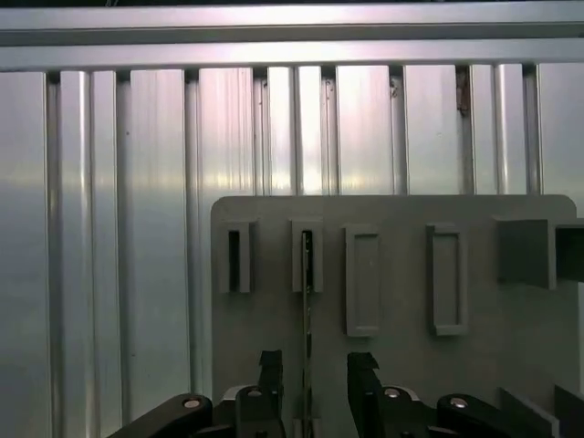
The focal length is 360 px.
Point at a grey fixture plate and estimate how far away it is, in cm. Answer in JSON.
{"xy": [514, 341], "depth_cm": 20.0}
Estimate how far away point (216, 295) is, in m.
0.200
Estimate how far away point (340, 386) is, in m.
0.198
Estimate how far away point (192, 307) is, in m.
0.207
